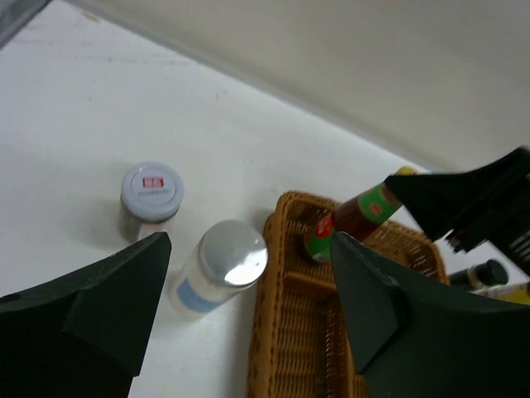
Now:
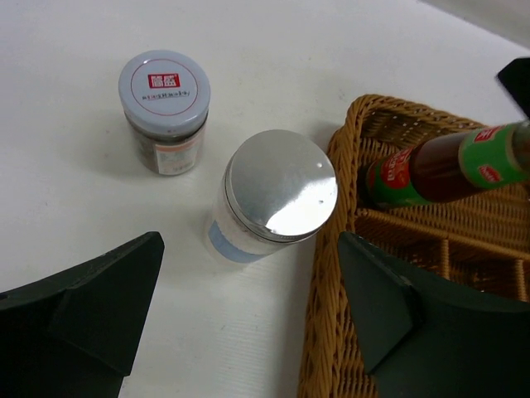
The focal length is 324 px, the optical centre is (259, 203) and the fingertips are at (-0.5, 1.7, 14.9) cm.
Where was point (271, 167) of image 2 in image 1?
[227, 243]
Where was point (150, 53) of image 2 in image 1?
[145, 163]
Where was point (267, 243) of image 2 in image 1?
[225, 290]
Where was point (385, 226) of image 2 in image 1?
[304, 284]
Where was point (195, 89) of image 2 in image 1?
[174, 189]
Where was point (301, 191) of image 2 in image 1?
[245, 258]
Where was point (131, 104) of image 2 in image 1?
[129, 196]
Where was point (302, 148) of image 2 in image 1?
[246, 231]
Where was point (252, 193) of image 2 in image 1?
[216, 258]
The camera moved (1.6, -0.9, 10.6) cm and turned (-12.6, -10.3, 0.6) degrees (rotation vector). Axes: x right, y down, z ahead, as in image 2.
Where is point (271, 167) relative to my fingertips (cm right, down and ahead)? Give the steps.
Same point in image 1: (227, 243)
Lens distortion: small
Corrected for the turn = (227, 243) rotated by (12.6, 10.3, -0.6) degrees = (286, 171)
Parallax in x = 286 - 271 = 15 px
Pixels from centre = 286 - 259 = 27 px
Depth = (focal length * move right - pixels from centre * move ahead) / parallax = (324 * 1.6 - 27 * 10.6) / 15 = (518.4 - 286.2) / 15 = 232.2 / 15 = 15.5 cm
Right of the camera = (x - centre x) * depth / focal length = (271 - 259) * 15.5 / 324 = 0.6 cm
Down from the camera = (y - centre y) * depth / focal length = (167 - 203) * 15.5 / 324 = -1.7 cm
Offset = (right, down, depth) - fingertips = (0.6, -1.7, 15.5) - (-0.5, 1.7, 14.9) = (1.1, -3.4, 0.6) cm
Between the fingers? no
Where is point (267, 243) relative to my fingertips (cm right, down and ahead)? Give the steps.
Same point in image 1: (225, 290)
Lens distortion: small
Corrected for the turn = (225, 290) rotated by (12.6, 10.3, -0.6) degrees = (284, 216)
Parallax in y = 216 - 243 = -27 px
Pixels from centre = 216 - 203 = 13 px
Depth = (focal length * move down - pixels from centre * move ahead) / parallax = (324 * (-0.9) - 13 * 10.6) / (-27) = (-291.6 - 137.8) / (-27) = -429.4 / (-27) = 15.9 cm
Right of the camera = (x - centre x) * depth / focal length = (267 - 259) * 15.9 / 324 = 0.4 cm
Down from the camera = (y - centre y) * depth / focal length = (243 - 203) * 15.9 / 324 = 2.0 cm
Offset = (right, down, depth) - fingertips = (0.4, 2.0, 15.9) - (-0.5, 1.7, 14.9) = (0.9, 0.3, 1.0) cm
Between the fingers? yes
